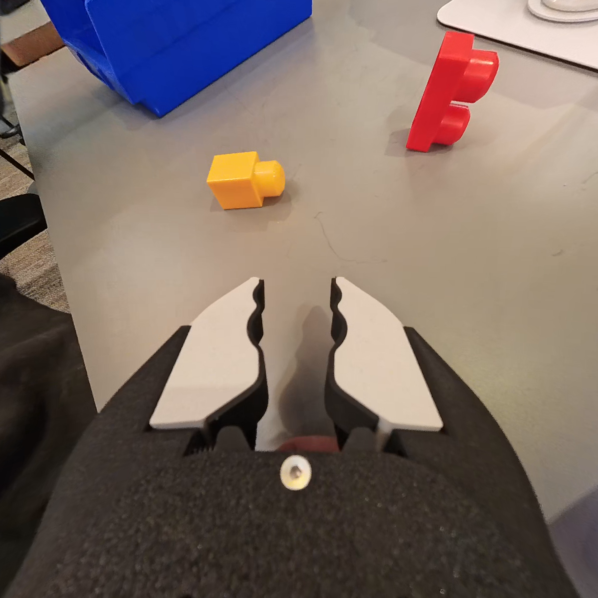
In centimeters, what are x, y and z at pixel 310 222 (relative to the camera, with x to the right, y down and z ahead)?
(0.9, -6.3, 20.7)

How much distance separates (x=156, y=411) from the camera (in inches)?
2.52

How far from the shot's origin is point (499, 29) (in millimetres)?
262

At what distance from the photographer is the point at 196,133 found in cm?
28.7

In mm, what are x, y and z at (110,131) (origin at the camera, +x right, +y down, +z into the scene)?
(-241, -214, 321)

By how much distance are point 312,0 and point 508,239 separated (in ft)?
1.534

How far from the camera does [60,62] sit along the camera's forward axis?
44.6 cm

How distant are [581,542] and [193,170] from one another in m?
0.366

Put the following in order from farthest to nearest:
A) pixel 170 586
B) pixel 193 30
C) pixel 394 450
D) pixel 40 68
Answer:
pixel 40 68 > pixel 193 30 > pixel 394 450 > pixel 170 586

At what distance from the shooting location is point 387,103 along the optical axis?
0.251 m

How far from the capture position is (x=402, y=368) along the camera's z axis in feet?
0.250

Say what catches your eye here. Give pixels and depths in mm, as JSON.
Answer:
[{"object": "blue bin", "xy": [181, 48], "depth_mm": 279}, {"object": "white mat", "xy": [517, 35], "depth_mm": 252}, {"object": "yellow one-stud block", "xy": [239, 181], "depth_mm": 197}, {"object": "grey table", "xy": [420, 258], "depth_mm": 177}, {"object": "red two-stud block", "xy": [448, 93], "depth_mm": 175}]

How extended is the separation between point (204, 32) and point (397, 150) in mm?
265

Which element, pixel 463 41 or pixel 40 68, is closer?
pixel 463 41

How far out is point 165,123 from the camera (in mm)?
307

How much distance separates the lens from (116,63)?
0.252 meters

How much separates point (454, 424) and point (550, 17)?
0.416 meters

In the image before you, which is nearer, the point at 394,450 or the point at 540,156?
the point at 394,450
